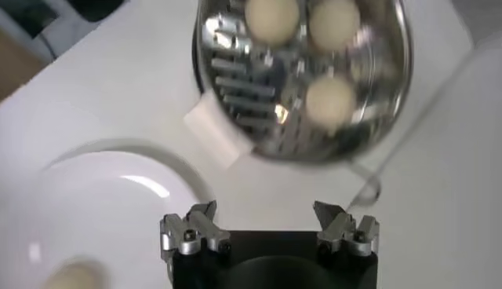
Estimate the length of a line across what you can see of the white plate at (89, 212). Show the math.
Actual size ≈ 18.6 cm
Edges: (98, 152), (98, 261)
Size in pixels = 261 − 152 = 109 px
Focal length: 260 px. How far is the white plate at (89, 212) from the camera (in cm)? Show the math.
Distance from the camera = focal length × actual size ÷ size in pixels = 260 × 18.6 ÷ 109 = 44.4 cm
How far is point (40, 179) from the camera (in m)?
0.410
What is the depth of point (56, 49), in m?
0.840
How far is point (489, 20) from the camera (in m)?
0.675
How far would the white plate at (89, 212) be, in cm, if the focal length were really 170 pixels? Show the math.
Distance from the camera = focal length × actual size ÷ size in pixels = 170 × 18.6 ÷ 109 = 29.0 cm
